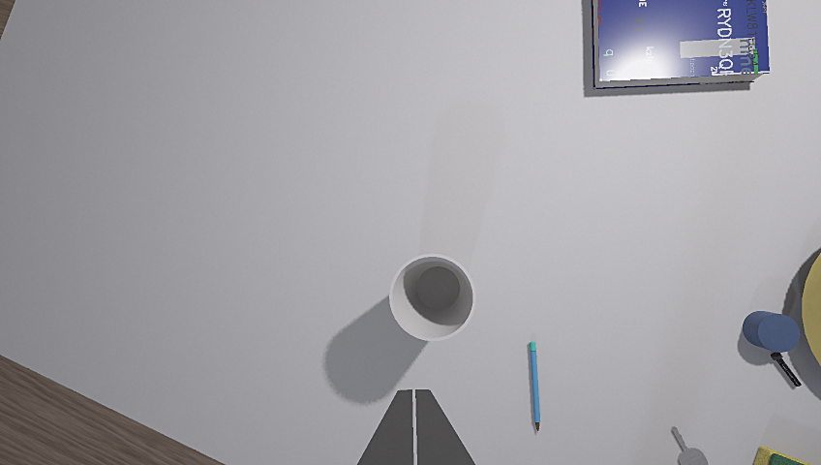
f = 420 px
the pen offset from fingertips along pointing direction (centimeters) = 25.4
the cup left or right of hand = right
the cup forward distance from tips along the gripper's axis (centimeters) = 31.9
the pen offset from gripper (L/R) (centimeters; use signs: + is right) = +14.5
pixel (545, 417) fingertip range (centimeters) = 41.8
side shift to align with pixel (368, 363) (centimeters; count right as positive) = -5.0
